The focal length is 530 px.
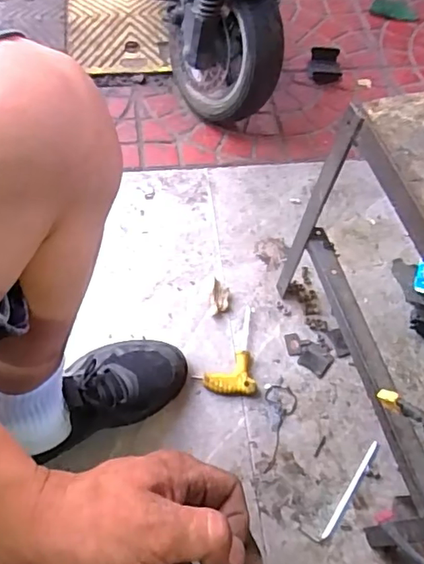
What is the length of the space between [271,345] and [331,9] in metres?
0.83

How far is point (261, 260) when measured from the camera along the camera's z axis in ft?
2.69

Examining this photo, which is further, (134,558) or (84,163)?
(84,163)

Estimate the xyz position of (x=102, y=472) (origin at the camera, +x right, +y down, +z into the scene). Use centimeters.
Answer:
(-6.0, 10.4, 28.4)

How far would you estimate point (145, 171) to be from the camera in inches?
34.04

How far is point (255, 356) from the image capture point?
74.6cm

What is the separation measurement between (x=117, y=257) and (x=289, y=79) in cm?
51.6

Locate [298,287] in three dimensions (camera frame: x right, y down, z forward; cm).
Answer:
(12.9, 0.9, 79.8)

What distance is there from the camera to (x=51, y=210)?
313 millimetres

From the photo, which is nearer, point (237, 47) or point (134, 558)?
point (134, 558)

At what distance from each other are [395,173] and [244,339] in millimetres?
371

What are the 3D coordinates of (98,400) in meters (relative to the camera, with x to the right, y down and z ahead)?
(-0.131, 0.136, 0.603)

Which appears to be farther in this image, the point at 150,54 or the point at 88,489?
the point at 150,54

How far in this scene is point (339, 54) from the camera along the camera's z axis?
1069 millimetres

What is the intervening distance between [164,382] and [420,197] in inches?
15.34

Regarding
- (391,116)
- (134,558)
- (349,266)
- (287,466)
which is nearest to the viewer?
(134,558)

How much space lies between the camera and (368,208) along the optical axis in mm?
886

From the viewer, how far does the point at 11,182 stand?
27.7cm

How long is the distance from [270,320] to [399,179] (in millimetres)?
362

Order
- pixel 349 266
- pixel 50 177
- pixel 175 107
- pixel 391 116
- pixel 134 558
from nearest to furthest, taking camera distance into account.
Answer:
pixel 134 558, pixel 50 177, pixel 391 116, pixel 349 266, pixel 175 107

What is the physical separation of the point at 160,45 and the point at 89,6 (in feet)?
0.58

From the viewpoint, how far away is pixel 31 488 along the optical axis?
266 millimetres

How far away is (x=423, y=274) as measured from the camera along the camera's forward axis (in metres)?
0.81
